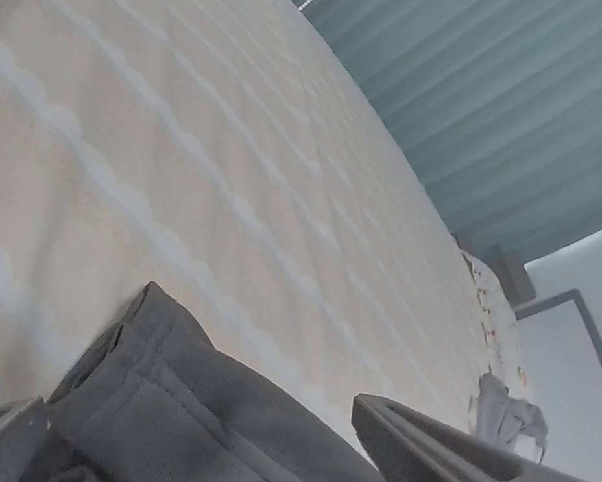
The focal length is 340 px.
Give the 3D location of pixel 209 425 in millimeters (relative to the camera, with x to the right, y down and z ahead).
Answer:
(-33, 74, 121)

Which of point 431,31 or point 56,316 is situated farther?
point 431,31

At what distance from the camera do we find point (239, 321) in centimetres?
18.7

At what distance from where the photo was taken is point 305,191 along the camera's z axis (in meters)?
0.332

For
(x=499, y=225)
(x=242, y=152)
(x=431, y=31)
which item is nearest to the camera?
(x=242, y=152)

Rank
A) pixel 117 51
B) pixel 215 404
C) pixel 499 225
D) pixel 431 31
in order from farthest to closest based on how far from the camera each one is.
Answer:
pixel 499 225 → pixel 431 31 → pixel 117 51 → pixel 215 404

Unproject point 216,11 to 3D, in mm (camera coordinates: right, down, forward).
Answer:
(-91, -295, 371)

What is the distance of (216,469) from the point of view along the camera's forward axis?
118mm

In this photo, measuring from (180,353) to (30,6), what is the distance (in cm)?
22.0

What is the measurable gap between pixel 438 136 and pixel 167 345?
162.6 centimetres

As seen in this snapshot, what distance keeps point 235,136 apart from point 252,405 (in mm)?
202

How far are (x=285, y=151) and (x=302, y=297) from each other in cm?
15.6

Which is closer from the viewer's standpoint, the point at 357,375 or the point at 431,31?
the point at 357,375

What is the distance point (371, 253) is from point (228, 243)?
25.6cm

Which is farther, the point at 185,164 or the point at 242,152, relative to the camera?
the point at 242,152

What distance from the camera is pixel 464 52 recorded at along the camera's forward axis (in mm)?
1277

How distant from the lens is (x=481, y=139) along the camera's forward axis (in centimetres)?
148.1

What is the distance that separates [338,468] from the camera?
18.1 cm

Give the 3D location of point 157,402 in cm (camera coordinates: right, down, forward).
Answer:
(-4.7, 5.7, 10.2)

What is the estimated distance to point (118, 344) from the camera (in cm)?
9.9

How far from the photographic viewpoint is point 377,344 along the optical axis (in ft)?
1.106

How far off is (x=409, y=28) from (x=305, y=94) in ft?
3.563

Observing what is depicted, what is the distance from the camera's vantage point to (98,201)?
0.449 ft
